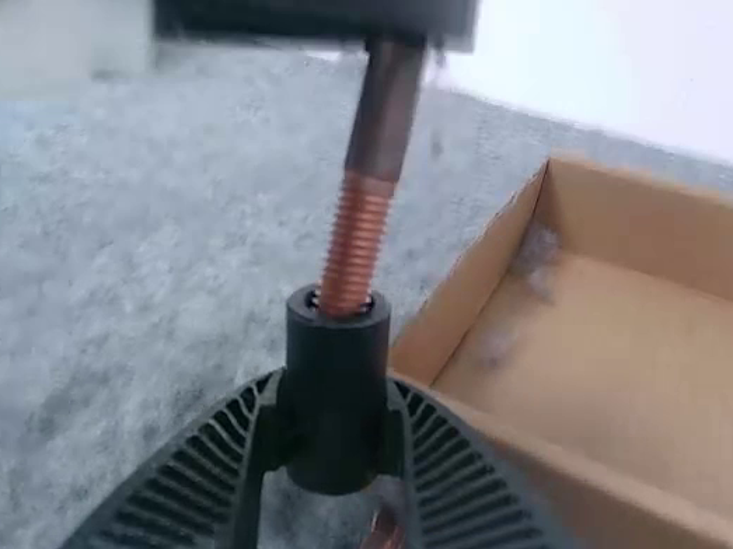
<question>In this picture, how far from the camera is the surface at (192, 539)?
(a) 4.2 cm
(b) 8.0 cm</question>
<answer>b</answer>
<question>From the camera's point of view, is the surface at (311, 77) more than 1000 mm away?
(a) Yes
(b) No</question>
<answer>b</answer>
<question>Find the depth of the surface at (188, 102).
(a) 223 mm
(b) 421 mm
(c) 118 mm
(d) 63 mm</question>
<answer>b</answer>
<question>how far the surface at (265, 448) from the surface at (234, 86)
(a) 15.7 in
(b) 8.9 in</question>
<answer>a</answer>
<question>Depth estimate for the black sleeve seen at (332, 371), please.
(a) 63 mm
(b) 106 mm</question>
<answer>b</answer>
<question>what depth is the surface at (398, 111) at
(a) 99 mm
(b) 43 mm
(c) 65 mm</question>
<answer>a</answer>
